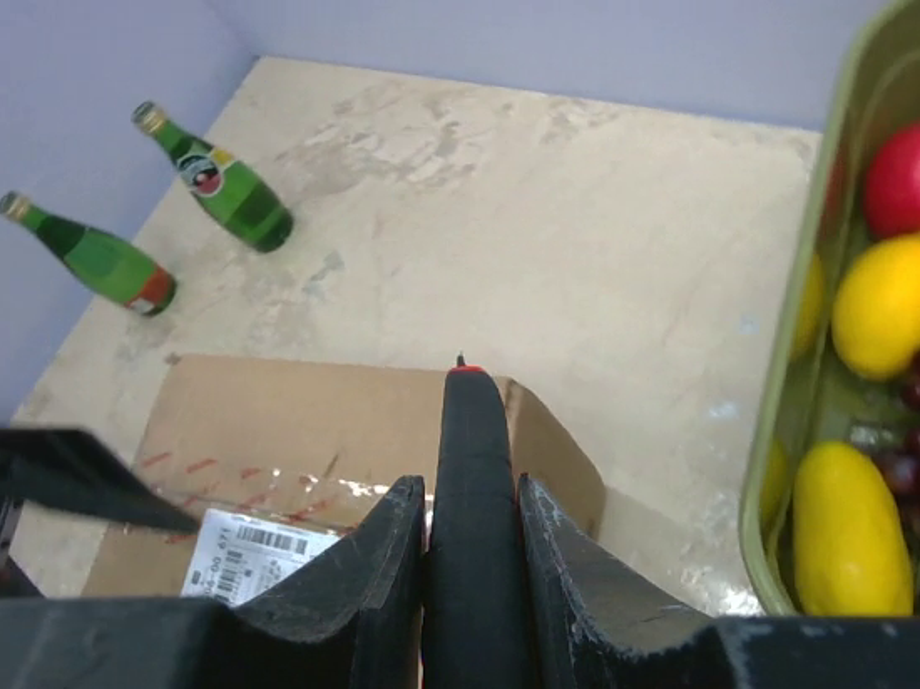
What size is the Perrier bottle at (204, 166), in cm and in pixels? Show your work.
Actual size ≈ 18.7 cm
Edges: (142, 103), (281, 243)
Size in the image = √((281 − 142)² + (243 − 103)²) = 197 px
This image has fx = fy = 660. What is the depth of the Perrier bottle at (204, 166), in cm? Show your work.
Distance = focal length × actual size / size in the image = 660 × 18.7 / 197 = 62.6 cm
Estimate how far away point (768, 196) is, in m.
0.521
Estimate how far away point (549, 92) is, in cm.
65.9
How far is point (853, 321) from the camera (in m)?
0.383
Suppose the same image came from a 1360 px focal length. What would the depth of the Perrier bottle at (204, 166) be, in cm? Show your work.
Distance = focal length × actual size / size in the image = 1360 × 18.7 / 197 = 129.1 cm
